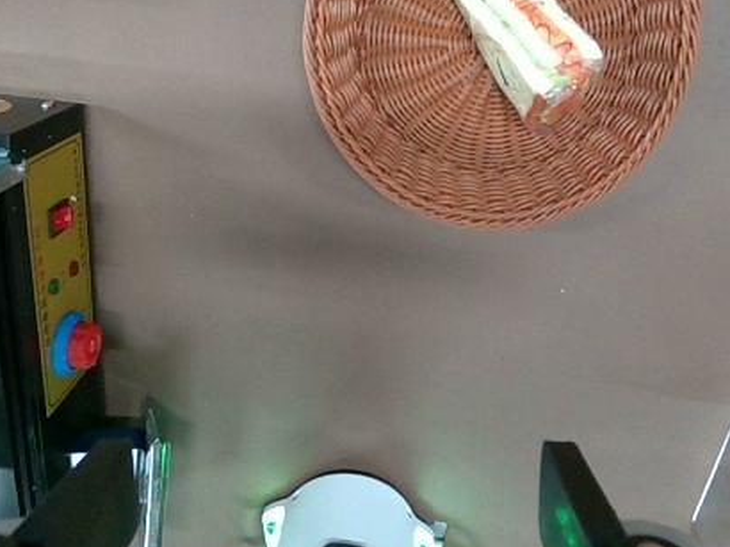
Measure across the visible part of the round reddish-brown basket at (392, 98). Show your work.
Actual span: about 28.9 cm
Edges: (305, 24), (700, 24)
Apparent span = 700 - 305 = 395 px
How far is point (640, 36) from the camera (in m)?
0.54
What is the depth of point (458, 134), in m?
0.58
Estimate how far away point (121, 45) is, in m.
0.57
